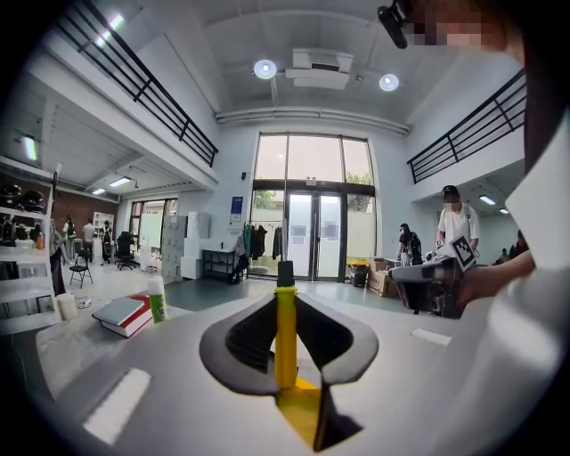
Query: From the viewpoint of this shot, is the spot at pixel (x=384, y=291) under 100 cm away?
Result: no
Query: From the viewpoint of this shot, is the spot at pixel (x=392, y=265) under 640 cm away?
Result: yes
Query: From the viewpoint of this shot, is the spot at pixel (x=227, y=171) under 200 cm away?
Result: no
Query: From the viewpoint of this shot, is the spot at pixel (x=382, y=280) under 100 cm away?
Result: no
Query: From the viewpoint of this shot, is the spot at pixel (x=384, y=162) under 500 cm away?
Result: yes
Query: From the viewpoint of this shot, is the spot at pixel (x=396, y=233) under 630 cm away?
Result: yes
